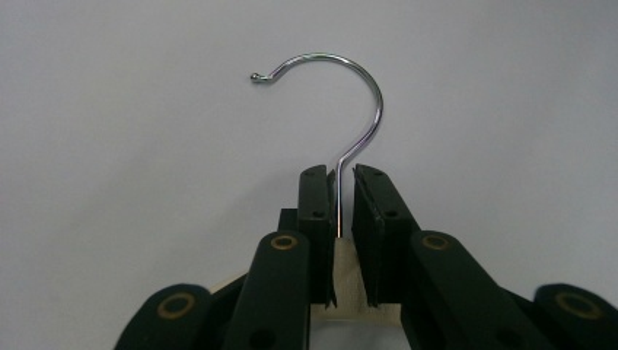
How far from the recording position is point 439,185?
11.3 cm

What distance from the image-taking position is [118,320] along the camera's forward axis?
0.314 feet

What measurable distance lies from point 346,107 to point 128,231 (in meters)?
0.090

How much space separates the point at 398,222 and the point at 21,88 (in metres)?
0.151

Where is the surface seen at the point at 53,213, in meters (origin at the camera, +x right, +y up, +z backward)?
(-0.087, -0.013, -0.107)

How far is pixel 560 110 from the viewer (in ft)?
0.413

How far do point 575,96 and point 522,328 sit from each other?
4.94 inches

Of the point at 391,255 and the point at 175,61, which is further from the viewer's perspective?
the point at 175,61

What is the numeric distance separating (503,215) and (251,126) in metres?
0.096

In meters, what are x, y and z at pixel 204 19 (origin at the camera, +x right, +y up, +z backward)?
(-0.045, 0.068, -0.138)

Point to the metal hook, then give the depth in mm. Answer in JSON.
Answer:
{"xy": [379, 102], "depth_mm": 124}

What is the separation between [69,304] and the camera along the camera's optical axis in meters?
0.097

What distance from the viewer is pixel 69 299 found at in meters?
0.098

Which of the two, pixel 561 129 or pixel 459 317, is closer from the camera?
pixel 459 317

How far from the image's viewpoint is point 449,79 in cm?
13.0

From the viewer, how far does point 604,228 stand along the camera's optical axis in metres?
0.109

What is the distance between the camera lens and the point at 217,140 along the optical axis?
0.118 meters

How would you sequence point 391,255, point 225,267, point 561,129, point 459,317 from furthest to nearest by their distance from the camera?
1. point 561,129
2. point 225,267
3. point 391,255
4. point 459,317
